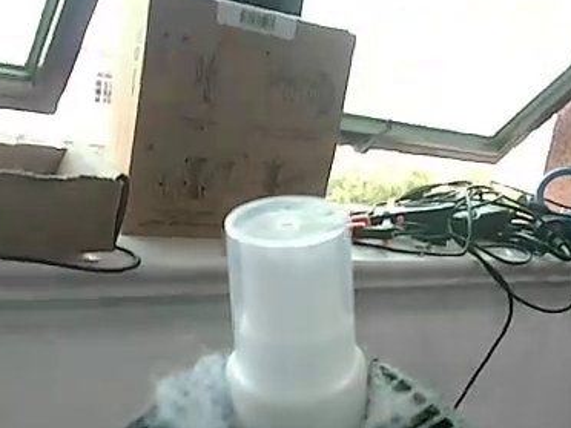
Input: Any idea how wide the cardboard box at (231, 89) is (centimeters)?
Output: 21
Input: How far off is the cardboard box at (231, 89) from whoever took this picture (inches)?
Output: 24
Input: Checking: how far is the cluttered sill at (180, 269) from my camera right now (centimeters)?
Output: 53
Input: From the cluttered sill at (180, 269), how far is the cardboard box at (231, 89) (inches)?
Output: 7
